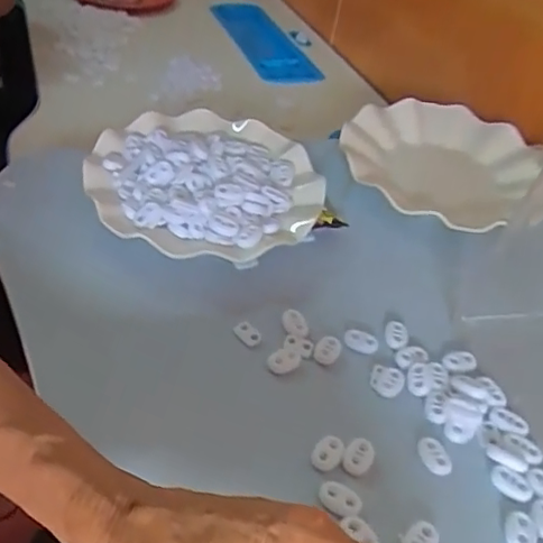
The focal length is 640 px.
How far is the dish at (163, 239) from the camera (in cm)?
49.2
